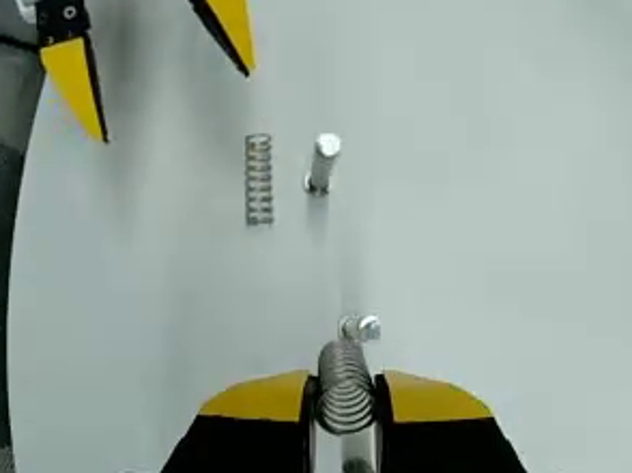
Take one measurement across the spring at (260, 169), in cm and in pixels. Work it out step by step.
Real size ≈ 5.5 cm
Edges: (260, 134), (260, 224)
Size in the image = 224 - 134 = 90 px
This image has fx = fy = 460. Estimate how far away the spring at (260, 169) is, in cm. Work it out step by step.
Depth = focal length · real size / size in the image = 460 · 5.5 / 90 = 28.1 cm
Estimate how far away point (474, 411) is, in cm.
8.3
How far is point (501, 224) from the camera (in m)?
0.270
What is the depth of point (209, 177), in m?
0.262
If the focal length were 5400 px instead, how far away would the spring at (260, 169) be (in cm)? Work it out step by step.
Depth = focal length · real size / size in the image = 5400 · 5.5 / 90 = 330.0 cm
